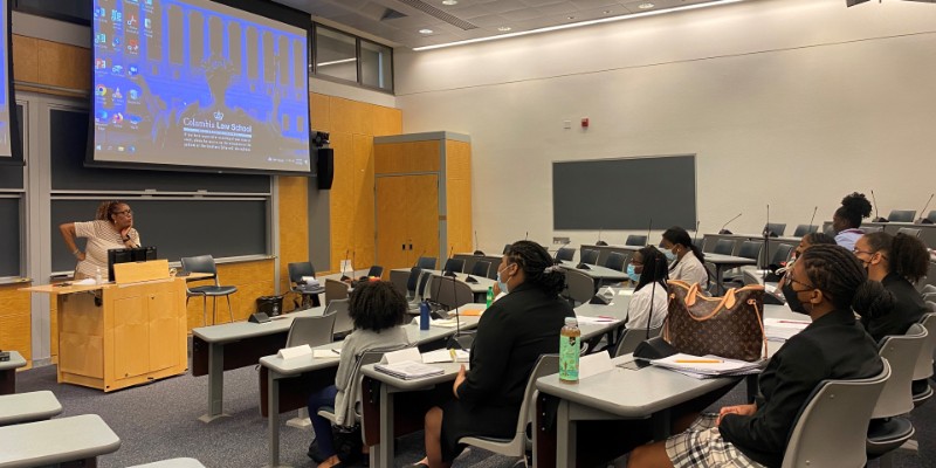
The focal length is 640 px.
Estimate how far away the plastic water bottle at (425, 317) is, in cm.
393.9
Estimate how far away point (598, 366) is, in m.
2.470
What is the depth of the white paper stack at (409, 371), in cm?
284.4
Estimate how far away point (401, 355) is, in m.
3.014
